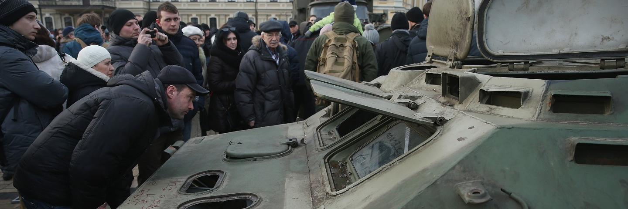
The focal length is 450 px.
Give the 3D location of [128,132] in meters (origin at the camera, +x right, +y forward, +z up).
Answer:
(-1.03, 2.53, -0.15)

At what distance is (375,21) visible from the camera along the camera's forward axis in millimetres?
13945

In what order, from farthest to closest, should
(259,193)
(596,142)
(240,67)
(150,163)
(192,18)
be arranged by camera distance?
1. (192,18)
2. (240,67)
3. (150,163)
4. (259,193)
5. (596,142)

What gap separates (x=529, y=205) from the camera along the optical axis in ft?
5.44

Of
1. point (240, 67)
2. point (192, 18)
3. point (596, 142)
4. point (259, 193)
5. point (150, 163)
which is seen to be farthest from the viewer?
point (192, 18)

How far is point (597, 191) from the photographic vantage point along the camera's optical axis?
167 cm

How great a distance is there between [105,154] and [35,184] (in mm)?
538

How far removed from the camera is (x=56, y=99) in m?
3.25

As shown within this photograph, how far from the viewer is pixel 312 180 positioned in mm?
2457

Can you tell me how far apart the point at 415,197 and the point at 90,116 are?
1924 millimetres

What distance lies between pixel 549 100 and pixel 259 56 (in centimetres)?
361

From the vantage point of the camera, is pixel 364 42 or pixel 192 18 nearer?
pixel 364 42

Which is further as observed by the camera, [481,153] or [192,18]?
[192,18]

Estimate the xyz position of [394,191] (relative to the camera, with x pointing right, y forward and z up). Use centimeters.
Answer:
(32, 183, -35)

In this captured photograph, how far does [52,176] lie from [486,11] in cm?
267

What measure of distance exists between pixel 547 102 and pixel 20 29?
345cm

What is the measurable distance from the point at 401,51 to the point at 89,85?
4.03 m

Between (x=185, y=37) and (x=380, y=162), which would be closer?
(x=380, y=162)

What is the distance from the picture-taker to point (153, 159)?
13.6 ft

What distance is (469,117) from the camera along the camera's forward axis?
81.0 inches

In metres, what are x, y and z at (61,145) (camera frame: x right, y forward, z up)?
(-1.45, 2.61, -0.23)

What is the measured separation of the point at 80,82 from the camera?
346cm

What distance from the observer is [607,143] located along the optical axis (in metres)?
1.68
